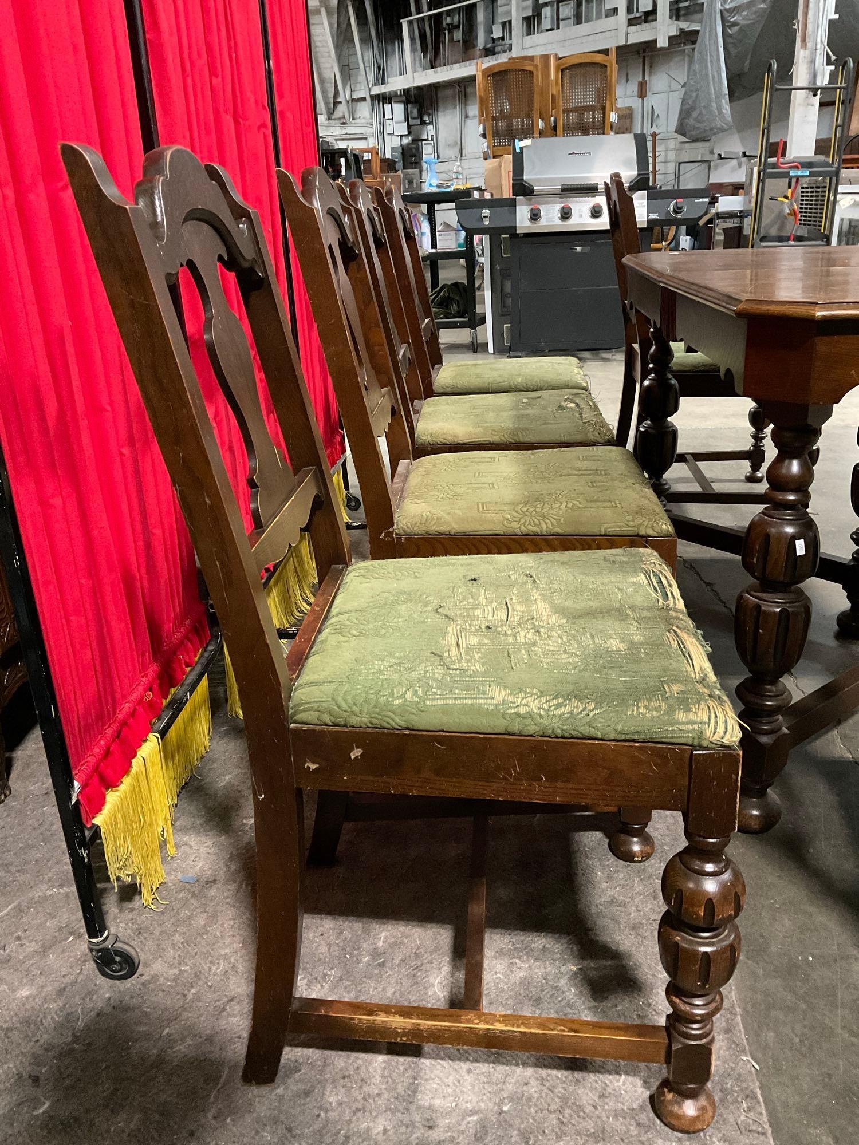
1. Determine whether the wooden carved furniture piece at (400, 755) is narrower than 0.2 meters. Reply YES or NO.
NO
2. Width of the turned table leg at (775, 604) please.
0.10 meters
3. Give me the longest visible dimension of the stainless steel gas grill at (563, 241).
1.05 meters
4. which of the green upholstered seat cushion at (516, 651) and the turned table leg at (775, 604) does the camera see from farther away
the turned table leg
